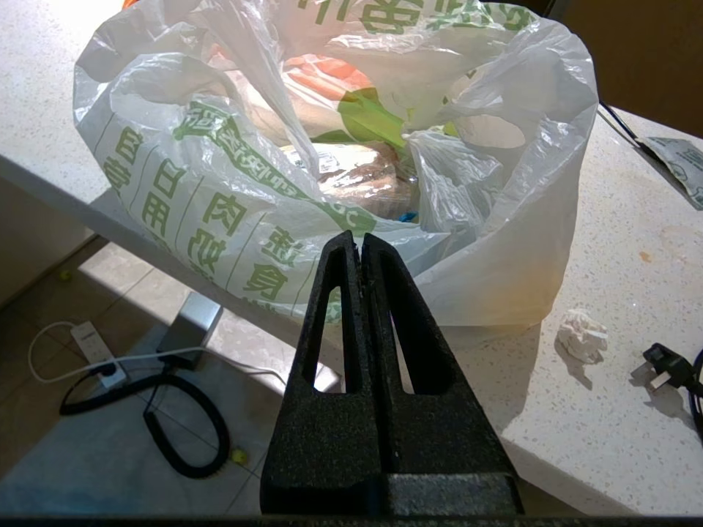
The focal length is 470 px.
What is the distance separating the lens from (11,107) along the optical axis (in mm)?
499

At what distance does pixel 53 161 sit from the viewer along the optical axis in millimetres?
458

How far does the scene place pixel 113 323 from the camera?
1.240m

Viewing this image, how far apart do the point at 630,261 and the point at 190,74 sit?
47.4 cm

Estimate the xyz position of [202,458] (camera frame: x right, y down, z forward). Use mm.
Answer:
(-347, 456, 1078)

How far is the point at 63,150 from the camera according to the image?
47.1 cm

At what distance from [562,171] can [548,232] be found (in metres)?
0.042

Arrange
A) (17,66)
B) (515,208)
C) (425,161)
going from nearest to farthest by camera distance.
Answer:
(515,208) → (425,161) → (17,66)

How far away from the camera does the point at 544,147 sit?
339 millimetres

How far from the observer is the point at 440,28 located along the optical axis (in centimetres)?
43.2

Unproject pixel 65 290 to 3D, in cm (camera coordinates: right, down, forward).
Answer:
(-80.3, 7.7, 127.3)

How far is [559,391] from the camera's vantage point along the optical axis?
39.7 centimetres

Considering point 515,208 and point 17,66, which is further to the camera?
point 17,66

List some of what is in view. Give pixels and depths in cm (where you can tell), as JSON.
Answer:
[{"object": "plug", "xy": [665, 363], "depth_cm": 40.0}, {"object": "bag", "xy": [324, 147]}]

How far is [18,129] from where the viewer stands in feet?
1.571

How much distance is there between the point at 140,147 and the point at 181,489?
0.941m

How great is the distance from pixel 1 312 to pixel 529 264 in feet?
4.497
